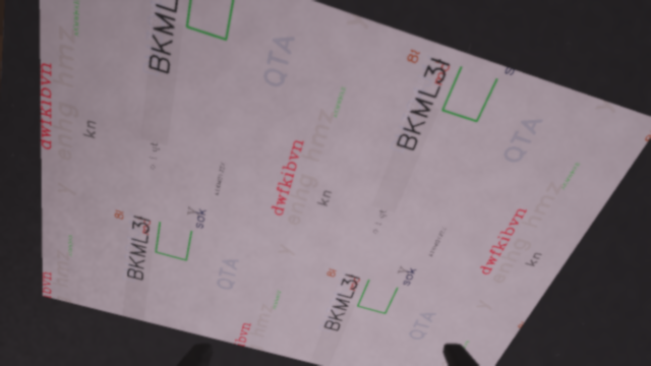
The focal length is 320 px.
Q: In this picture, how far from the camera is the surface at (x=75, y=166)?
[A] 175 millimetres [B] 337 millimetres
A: A
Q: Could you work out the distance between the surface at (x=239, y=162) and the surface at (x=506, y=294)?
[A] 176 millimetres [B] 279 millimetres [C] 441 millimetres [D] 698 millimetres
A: A
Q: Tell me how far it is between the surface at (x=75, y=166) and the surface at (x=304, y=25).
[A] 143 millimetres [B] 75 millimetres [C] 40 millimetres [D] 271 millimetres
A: A
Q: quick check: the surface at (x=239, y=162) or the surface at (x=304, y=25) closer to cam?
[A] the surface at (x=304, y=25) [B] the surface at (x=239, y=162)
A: A
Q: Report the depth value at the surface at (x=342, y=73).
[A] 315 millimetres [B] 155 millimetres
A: B
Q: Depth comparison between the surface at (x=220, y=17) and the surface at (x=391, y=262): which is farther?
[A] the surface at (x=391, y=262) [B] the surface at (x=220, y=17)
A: A
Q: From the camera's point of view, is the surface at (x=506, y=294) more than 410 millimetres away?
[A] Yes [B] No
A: B
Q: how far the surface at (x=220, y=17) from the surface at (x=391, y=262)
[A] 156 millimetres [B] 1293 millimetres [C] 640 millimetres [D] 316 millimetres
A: A
